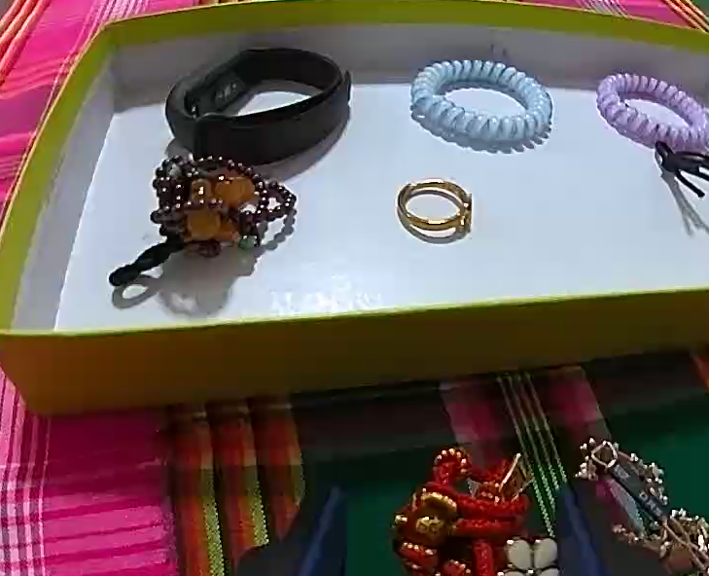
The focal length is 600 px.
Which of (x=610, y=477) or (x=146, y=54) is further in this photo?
(x=146, y=54)

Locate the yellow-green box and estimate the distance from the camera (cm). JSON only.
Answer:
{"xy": [457, 343], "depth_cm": 12.9}

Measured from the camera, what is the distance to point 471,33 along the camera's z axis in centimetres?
22.6

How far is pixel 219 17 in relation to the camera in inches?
8.31

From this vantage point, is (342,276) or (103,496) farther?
(342,276)

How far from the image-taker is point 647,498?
4.85 inches

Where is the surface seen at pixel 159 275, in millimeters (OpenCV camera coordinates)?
(-55, -4, 161)

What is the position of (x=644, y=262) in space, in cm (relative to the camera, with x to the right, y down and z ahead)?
(9.0, -0.9, 17.2)

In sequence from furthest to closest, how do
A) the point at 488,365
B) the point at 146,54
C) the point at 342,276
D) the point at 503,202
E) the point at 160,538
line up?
the point at 146,54
the point at 503,202
the point at 342,276
the point at 488,365
the point at 160,538

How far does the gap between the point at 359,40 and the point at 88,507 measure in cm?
18.8

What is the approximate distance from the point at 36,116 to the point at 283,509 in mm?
192

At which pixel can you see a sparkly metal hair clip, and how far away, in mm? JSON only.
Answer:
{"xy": [652, 519], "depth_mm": 121}

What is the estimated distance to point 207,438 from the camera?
133mm

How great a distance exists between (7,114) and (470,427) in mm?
225

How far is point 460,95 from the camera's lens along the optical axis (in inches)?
8.83

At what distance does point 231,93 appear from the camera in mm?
208

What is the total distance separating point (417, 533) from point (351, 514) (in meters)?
0.020

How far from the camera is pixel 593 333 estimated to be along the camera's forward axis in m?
0.134

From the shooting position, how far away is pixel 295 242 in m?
0.170

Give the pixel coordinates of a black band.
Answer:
(263,100)
